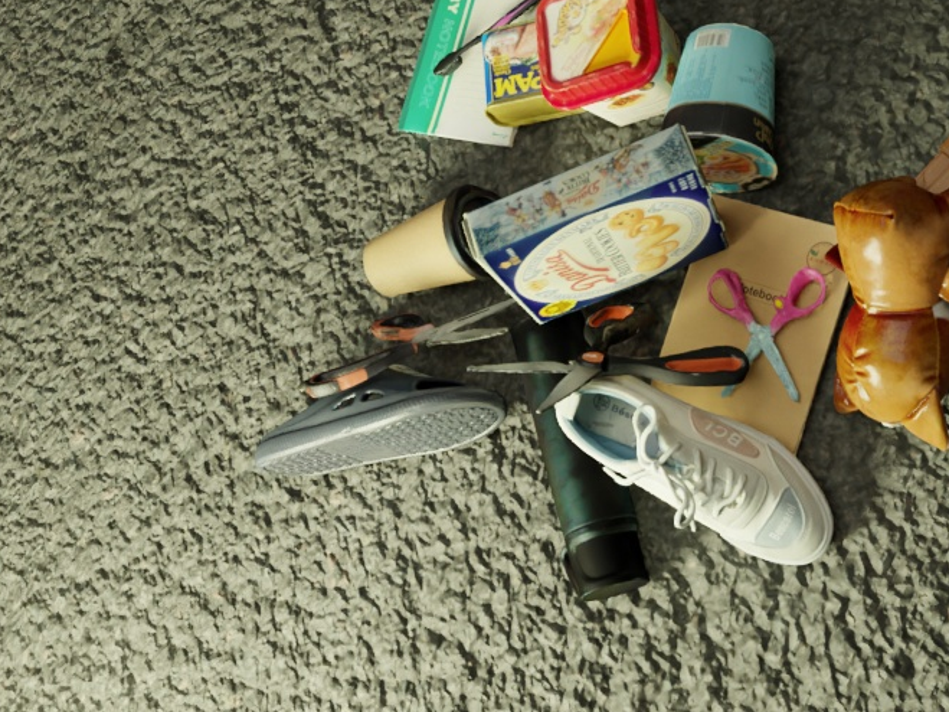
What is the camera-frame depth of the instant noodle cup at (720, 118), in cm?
113.9
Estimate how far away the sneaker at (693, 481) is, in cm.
103.4
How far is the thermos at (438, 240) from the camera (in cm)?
125.4
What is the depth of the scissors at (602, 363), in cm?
106.1
